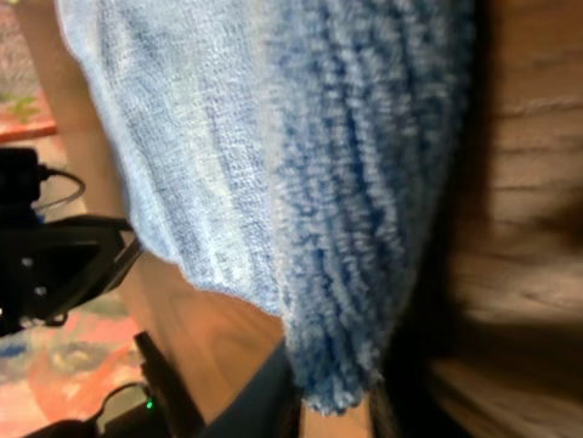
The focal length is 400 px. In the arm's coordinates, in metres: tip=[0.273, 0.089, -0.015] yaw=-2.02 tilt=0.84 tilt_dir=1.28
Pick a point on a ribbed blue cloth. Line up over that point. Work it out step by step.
Ribbed blue cloth: at (281, 105)
Going straight down, the gripper lands at: (354, 347)
Gap right in the image ≈ -0.004 m
Gap up in the image ≈ 0.063 m
Image right, in the arm's axes = (cos(yaw), sin(yaw)) = (cos(-2.02), sin(-2.02)) = (-0.434, -0.901)
Image up, in the arm's axes = (-sin(yaw), cos(yaw)) = (0.901, -0.434)
Move = gap right × image right + gap up × image up = -0.004 × (-0.434, -0.901) + 0.063 × (0.901, -0.434) = (0.058, -0.024) m
Target = tip + move = (0.273, 0.089) + (0.058, -0.024) = (0.331, 0.065) m
Distance to move = √(0.058² + (-0.024)²) = 0.063 m
Lined up before the move (within 0.02 m)? 0.063 ≥ 0.02, so no
